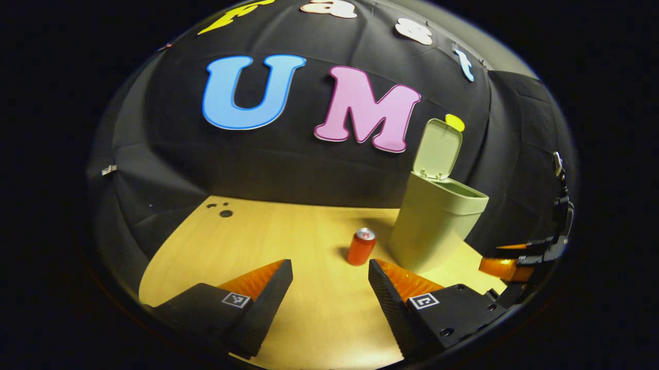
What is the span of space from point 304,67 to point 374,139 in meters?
0.37

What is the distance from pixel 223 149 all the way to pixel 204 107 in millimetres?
193

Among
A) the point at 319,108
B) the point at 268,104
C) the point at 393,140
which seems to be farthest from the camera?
the point at 393,140

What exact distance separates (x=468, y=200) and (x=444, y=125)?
0.29 m

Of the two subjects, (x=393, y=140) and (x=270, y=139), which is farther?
(x=393, y=140)

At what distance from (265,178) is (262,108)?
0.28m

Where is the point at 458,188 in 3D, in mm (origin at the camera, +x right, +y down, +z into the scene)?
(418, -8, 416)

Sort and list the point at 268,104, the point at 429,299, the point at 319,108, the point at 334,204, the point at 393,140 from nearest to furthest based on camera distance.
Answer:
the point at 429,299
the point at 268,104
the point at 319,108
the point at 393,140
the point at 334,204

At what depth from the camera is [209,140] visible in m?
0.43

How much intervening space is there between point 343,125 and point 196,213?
25.72 inches

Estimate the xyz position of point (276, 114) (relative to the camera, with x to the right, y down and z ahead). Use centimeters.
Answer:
(-16.7, -26.8, 44.5)

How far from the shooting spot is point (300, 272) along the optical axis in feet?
1.19

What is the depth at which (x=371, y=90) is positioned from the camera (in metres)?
0.45

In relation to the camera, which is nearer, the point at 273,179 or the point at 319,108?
the point at 319,108

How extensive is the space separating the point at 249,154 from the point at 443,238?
633mm

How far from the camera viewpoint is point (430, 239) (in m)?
0.33

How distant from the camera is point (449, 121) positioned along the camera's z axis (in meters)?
0.53

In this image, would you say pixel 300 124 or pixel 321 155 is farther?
pixel 321 155

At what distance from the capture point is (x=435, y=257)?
34.2cm

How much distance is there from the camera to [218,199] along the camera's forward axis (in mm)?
600

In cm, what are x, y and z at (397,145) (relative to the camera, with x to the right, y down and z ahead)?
(25.3, -19.2, 56.3)

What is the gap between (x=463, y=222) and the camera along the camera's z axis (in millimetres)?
284

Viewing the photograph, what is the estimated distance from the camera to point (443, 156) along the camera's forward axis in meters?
0.44
